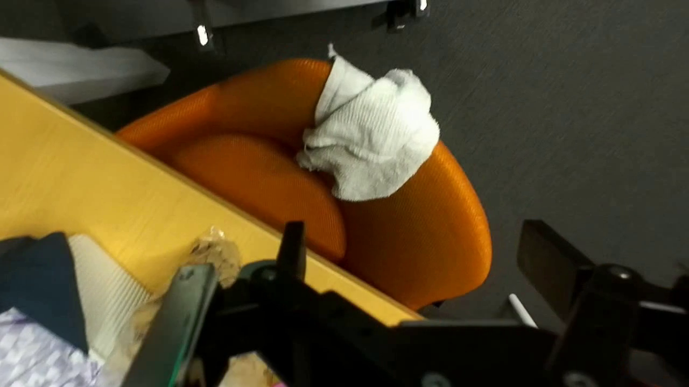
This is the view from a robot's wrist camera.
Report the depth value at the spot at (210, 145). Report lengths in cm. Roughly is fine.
roughly 78 cm
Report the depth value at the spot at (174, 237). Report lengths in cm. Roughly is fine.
roughly 55 cm
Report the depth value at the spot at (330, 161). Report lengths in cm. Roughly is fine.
roughly 60 cm
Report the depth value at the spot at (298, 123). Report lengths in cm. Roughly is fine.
roughly 57 cm
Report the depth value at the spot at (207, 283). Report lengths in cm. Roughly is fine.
roughly 11 cm
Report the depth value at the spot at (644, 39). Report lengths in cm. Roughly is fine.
roughly 133 cm
